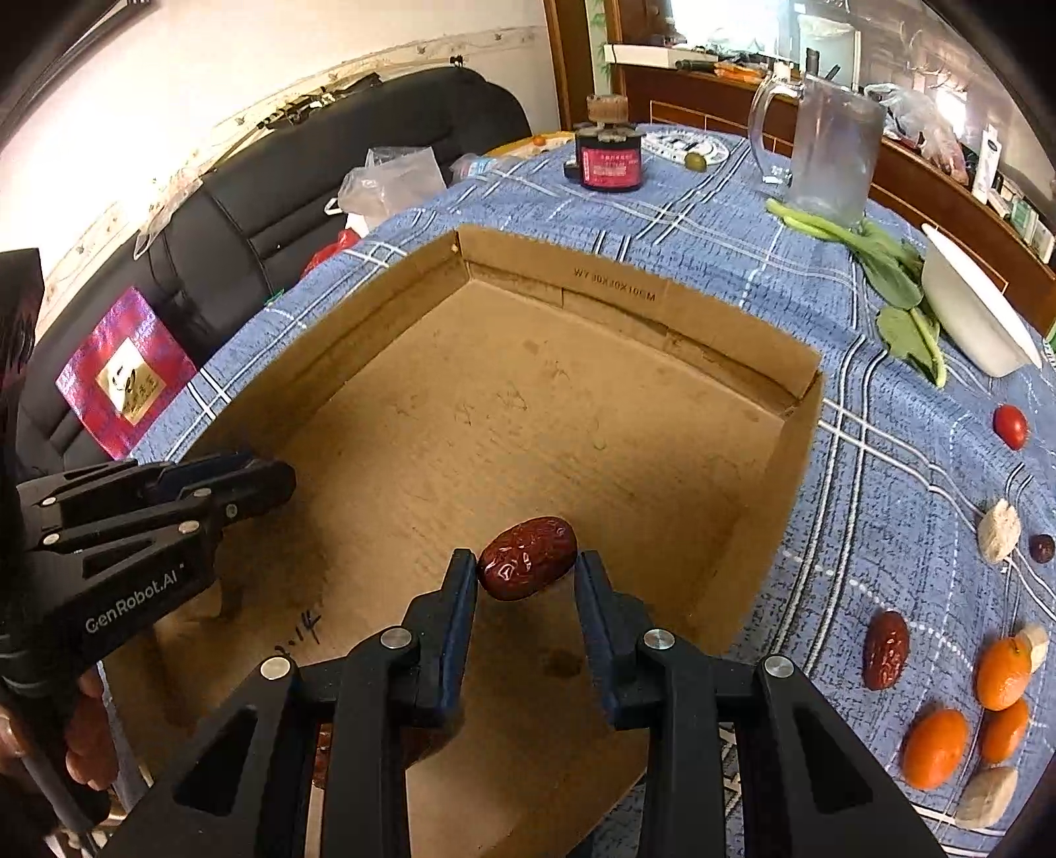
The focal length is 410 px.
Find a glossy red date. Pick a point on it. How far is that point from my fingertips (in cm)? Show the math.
Where the fingertips would meet: at (525, 566), depth ≈ 12.9 cm
Glossy red date: at (528, 558), depth ≈ 11.4 cm
Forward = object depth - fingertip depth = 11.4 - 12.9 = -1.5 cm
Right of the fingertips ≈ 0.1 cm
Down from the fingertips ≈ -0.7 cm
Distance = sqrt(forward^2 + right^2 + down^2) = sqrt((-1.5)^2 + 0.1^2 + (-0.7)^2) = 1.7 cm
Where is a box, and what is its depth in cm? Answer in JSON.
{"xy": [528, 395], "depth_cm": 17.6}
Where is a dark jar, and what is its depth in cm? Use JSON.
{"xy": [608, 162], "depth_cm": 26.6}
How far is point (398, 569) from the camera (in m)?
0.14
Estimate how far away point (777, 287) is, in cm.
16.8
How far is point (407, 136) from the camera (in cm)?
78.3
